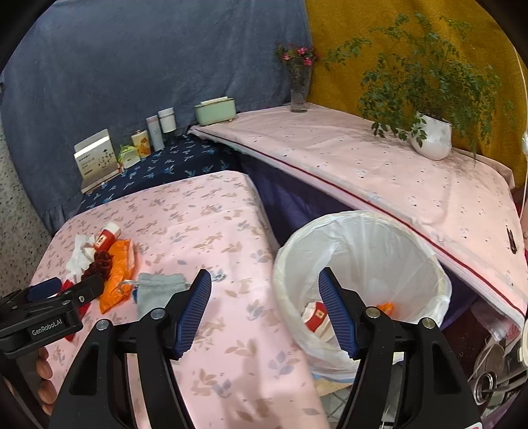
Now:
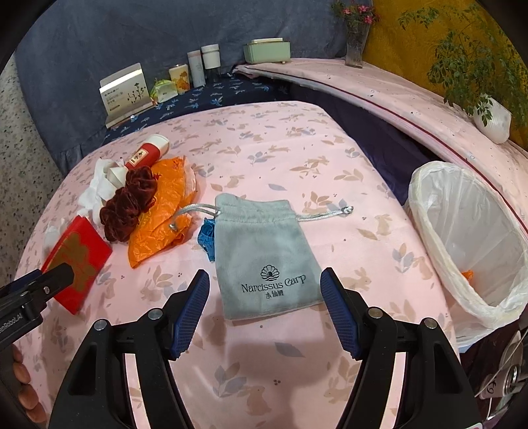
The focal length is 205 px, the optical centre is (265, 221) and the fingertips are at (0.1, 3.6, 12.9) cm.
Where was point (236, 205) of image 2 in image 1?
[149, 279]
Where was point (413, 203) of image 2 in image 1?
[275, 265]
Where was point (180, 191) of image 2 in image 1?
[124, 268]
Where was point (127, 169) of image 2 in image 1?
[95, 250]
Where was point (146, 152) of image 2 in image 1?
[105, 237]
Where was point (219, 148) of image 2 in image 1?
[154, 230]
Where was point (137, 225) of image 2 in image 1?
[103, 288]
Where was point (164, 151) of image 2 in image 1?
[118, 234]
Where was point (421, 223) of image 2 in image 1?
[273, 283]
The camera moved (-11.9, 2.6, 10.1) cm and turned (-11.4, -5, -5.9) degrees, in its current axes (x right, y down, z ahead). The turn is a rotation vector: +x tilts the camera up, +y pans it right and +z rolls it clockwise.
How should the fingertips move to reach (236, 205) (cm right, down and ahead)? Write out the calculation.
In image 1: (149, 279)
Lens distortion: too large to triangulate
Estimated depth ~ 16.3 cm
Right of the camera = (x - centre x) * depth / focal length = (236 - 265) * 16.3 / 205 = -2.3 cm
Down from the camera = (y - centre y) * depth / focal length = (205 - 221) * 16.3 / 205 = -1.3 cm
From the fingertips = (right, down, depth) - fingertips = (-2.3, -1.3, 16.3) - (0.1, 3.6, 12.9) = (-2.4, -4.9, 3.4) cm
Is that point where the fingertips would close? no
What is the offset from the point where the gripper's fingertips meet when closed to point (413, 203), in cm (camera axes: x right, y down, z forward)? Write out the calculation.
In image 1: (275, 265)
Lens distortion: too large to triangulate
Estimated depth ~ 17.0 cm
Right of the camera ~ 15.2 cm
Down from the camera ~ -1.9 cm
From the fingertips = (right, down, depth) - fingertips = (15.2, -1.9, 17.0) - (0.1, 3.6, 12.9) = (15.1, -5.5, 4.1) cm
Is that point where the fingertips would close? no
